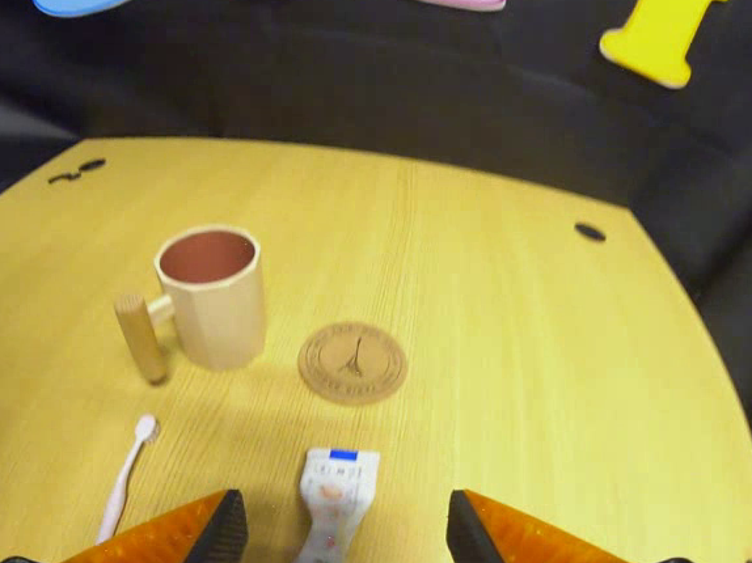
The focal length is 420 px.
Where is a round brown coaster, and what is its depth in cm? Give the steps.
Position in the image: (353, 362)
Endpoints: (297, 359), (406, 367)
Size in pixels = √((406 − 297)² + (367 − 359)²) = 109 px
Real size ≈ 8.9 cm
Distance from the camera = focal length × real size ÷ size in pixels = 420 × 8.9 ÷ 109 = 34.3 cm
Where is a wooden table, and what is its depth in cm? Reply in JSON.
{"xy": [518, 384], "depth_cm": 32.9}
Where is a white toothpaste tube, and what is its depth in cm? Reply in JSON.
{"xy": [326, 542], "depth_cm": 20.7}
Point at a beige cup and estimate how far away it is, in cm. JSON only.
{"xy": [211, 295], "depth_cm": 26.6}
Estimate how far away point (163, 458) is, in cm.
26.5
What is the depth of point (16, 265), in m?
0.42
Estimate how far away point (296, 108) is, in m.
0.60
